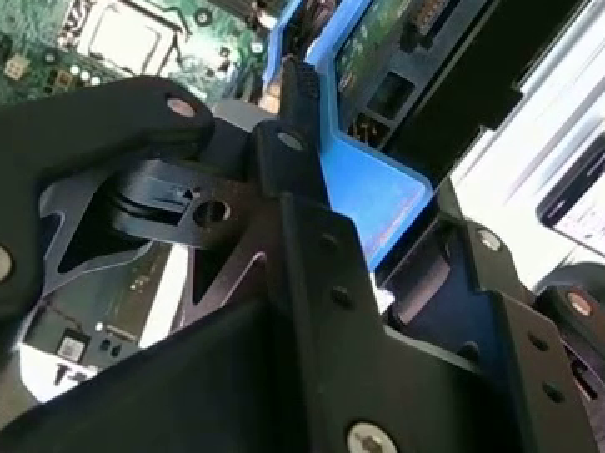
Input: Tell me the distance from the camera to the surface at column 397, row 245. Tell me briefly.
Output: I'd estimate 5.6 inches.
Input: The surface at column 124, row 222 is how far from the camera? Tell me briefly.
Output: The surface at column 124, row 222 sits about 4.2 inches away.
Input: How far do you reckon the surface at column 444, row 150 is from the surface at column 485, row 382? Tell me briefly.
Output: Somewhere around 2.3 inches.
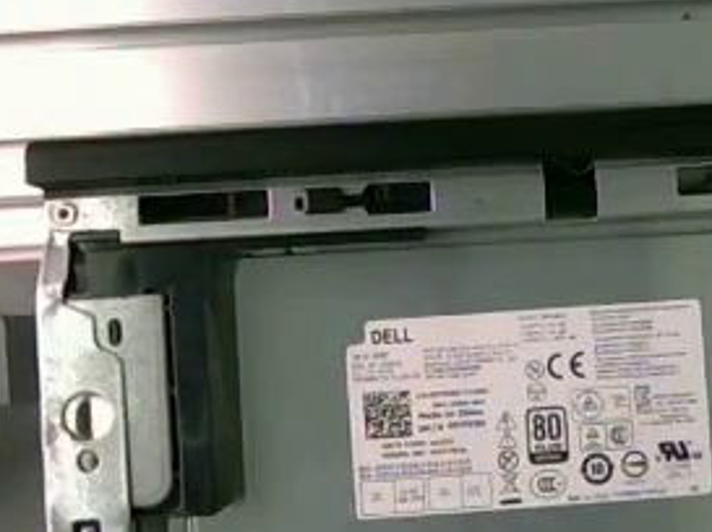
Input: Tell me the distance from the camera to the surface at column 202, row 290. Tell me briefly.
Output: I'd estimate 8.6 inches.
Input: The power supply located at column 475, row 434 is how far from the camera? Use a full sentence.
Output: The power supply located at column 475, row 434 sits about 8.7 inches away.
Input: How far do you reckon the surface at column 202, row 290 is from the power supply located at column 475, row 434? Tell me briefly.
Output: Somewhere around 2.6 inches.
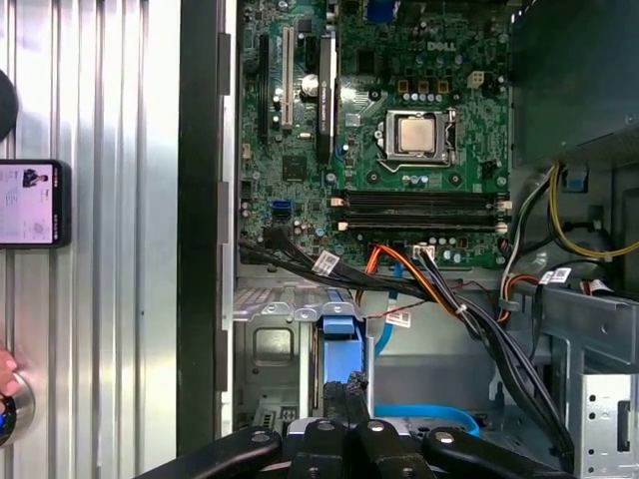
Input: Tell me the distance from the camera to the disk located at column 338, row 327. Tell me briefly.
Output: I'd estimate 8.3 inches.
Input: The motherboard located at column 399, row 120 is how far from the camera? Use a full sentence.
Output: The motherboard located at column 399, row 120 sits about 13.8 inches away.
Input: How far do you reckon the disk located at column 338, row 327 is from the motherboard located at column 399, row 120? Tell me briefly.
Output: Somewhere around 8.6 inches.
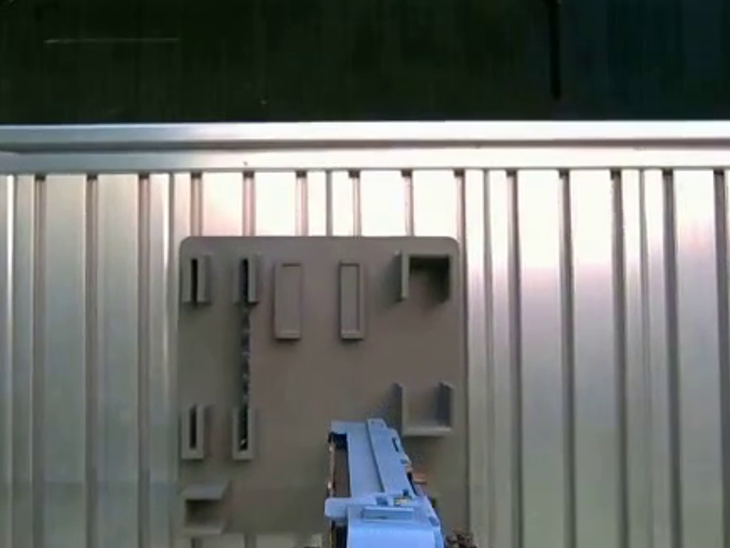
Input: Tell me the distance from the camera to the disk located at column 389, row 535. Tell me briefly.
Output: I'd estimate 5.3 inches.
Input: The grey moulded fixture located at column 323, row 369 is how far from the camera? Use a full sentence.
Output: The grey moulded fixture located at column 323, row 369 sits about 18.9 inches away.
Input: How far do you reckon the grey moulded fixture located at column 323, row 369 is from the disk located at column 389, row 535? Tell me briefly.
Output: Somewhere around 13.8 inches.
